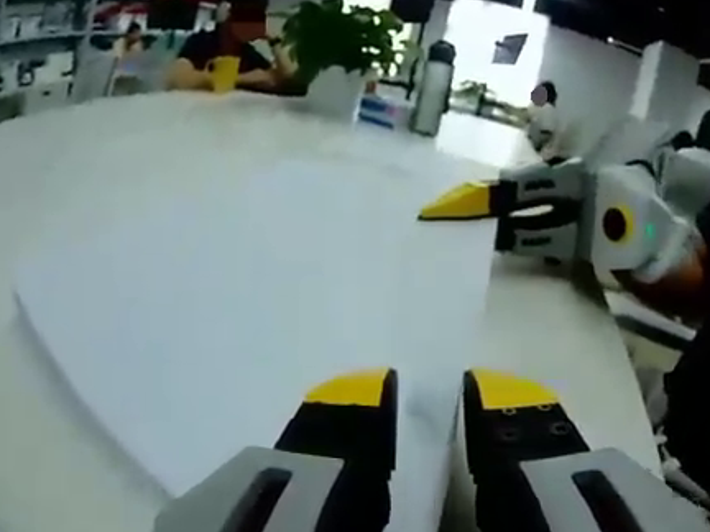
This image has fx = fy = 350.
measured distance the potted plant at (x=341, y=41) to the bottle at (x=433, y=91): 0.250 m.
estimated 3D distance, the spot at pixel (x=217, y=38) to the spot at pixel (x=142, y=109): 0.612 m.
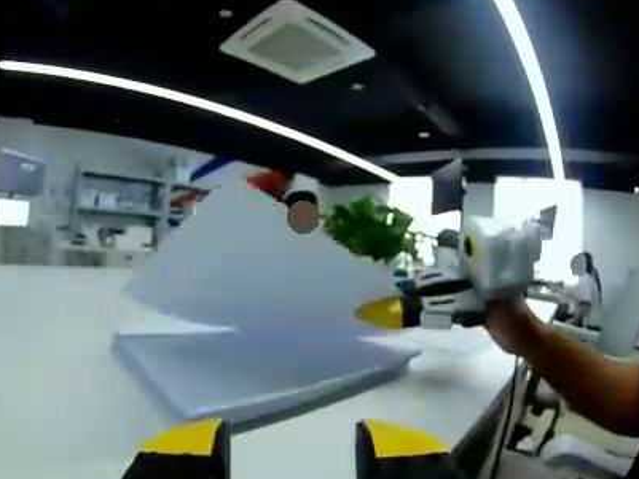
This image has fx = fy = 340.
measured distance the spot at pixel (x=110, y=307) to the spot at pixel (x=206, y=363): 0.332 m.
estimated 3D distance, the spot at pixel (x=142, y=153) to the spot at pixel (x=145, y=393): 5.689 m.
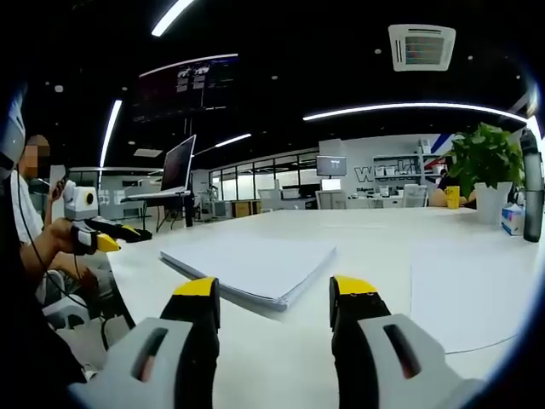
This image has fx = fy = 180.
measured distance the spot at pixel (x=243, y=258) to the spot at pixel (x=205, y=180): 5.751 m.
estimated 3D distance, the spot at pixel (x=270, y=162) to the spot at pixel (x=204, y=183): 2.239 m.
